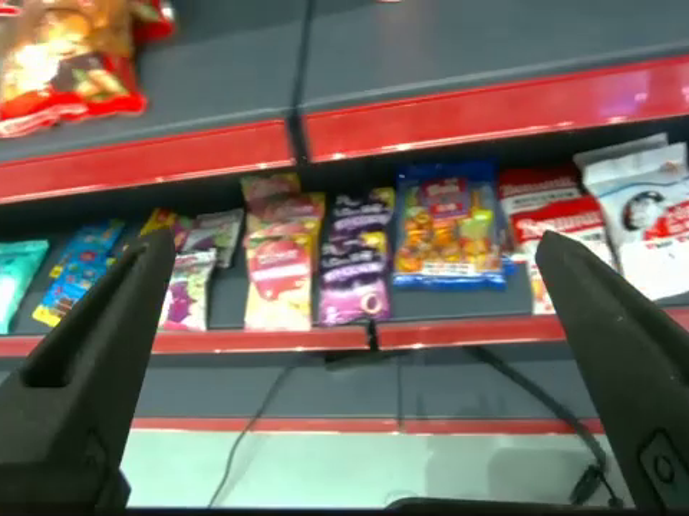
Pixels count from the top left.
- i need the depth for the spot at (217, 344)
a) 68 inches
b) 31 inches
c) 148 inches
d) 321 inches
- b
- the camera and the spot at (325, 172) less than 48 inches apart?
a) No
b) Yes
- b
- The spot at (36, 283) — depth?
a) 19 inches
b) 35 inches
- b
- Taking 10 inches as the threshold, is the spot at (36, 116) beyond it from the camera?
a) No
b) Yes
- b
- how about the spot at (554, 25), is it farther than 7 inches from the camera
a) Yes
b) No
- a
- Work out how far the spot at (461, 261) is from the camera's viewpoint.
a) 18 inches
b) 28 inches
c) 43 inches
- b
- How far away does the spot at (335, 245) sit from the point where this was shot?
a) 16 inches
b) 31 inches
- b
